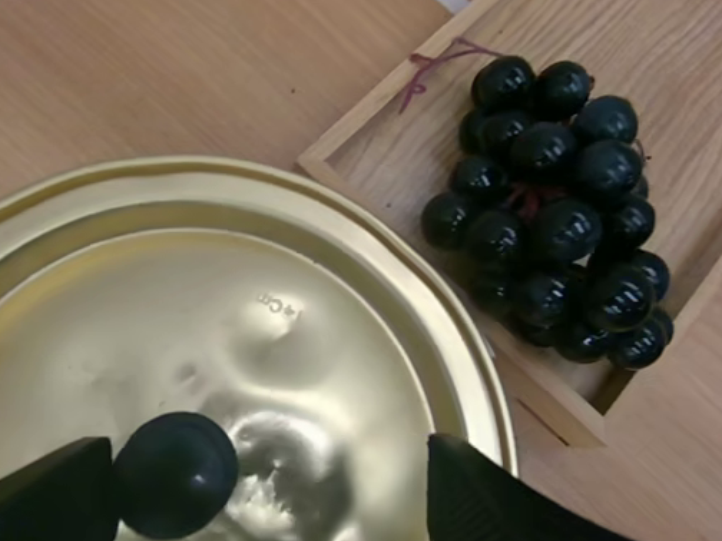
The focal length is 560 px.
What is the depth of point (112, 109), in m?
0.233
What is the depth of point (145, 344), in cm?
14.6
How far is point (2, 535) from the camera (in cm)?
7.9
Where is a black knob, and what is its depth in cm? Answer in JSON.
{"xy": [178, 473], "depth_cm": 12.3}
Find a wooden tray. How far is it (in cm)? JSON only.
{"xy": [678, 65], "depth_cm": 27.2}
